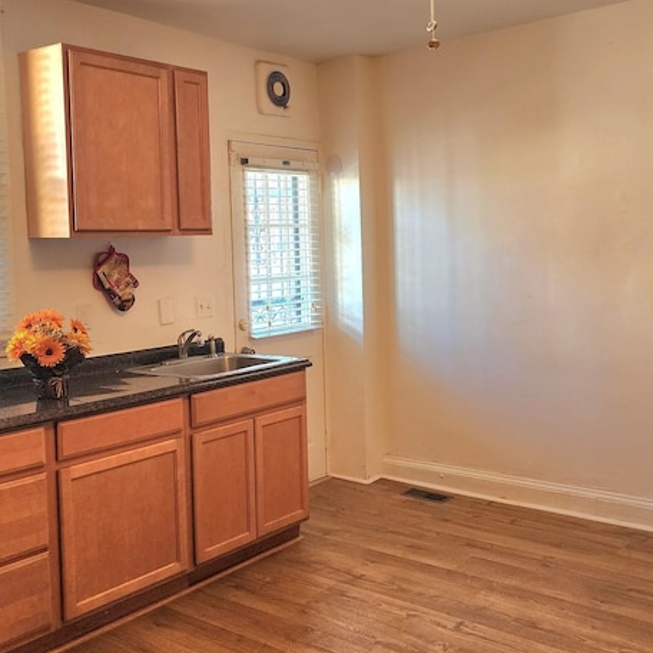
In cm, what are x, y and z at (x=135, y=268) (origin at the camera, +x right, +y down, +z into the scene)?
(-90, -27, 366)

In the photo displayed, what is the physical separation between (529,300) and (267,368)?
148cm

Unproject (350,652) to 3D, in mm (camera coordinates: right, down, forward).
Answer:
(83, 1126, 2723)

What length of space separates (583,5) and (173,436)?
9.00 ft

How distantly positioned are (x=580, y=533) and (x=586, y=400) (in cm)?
65

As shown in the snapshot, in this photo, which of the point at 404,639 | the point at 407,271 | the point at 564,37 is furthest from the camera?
the point at 407,271

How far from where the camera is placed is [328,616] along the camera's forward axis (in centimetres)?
300

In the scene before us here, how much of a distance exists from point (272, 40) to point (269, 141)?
1.78ft

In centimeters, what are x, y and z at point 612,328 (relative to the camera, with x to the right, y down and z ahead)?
(141, 1, 379)

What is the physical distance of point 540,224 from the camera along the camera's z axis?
13.1 ft

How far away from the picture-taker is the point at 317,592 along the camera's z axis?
3217mm

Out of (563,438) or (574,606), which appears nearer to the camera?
(574,606)

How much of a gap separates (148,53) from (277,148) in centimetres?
95

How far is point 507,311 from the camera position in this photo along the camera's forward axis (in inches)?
163

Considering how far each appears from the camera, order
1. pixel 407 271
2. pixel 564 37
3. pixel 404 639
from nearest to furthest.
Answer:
pixel 404 639, pixel 564 37, pixel 407 271

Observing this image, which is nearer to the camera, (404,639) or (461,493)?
(404,639)

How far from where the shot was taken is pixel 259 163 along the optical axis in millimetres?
4259

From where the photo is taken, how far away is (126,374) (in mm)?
3451

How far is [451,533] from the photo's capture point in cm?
382

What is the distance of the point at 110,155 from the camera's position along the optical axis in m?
3.15

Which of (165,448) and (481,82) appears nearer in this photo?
(165,448)

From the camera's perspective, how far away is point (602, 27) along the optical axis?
145 inches

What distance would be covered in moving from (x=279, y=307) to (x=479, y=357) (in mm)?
1159
